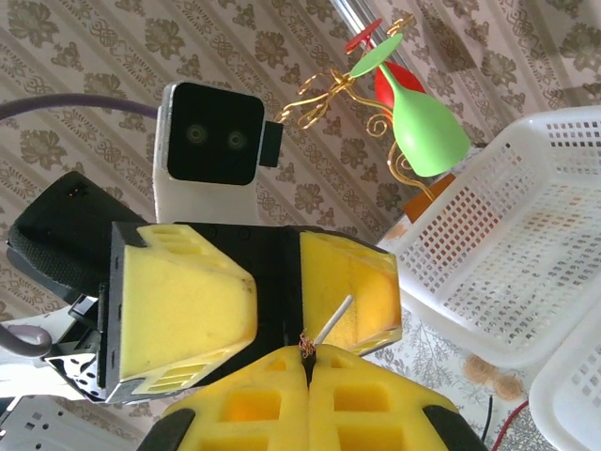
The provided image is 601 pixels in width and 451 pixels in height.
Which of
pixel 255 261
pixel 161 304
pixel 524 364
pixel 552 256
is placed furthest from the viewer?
pixel 552 256

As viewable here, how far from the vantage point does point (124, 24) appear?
2.030 ft

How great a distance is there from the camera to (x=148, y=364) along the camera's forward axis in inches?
3.37

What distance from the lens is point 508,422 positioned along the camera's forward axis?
377 millimetres

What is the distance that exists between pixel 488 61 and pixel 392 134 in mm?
255

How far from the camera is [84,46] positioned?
23.86 inches

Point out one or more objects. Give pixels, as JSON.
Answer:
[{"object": "thin white strip", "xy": [335, 318]}]

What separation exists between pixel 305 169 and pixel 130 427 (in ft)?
2.140

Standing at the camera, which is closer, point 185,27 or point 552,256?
point 552,256

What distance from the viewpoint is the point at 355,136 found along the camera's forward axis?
800 mm

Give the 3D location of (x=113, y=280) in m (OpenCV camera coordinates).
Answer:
(-0.056, 0.016, 0.108)

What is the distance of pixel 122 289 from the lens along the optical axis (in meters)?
0.092

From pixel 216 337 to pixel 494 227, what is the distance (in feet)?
1.879

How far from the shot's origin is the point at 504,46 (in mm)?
563

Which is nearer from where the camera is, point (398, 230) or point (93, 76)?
point (93, 76)

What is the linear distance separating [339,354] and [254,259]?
0.091 meters

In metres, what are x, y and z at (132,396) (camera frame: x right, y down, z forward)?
(-0.050, 0.050, 0.106)

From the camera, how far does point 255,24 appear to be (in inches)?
27.10
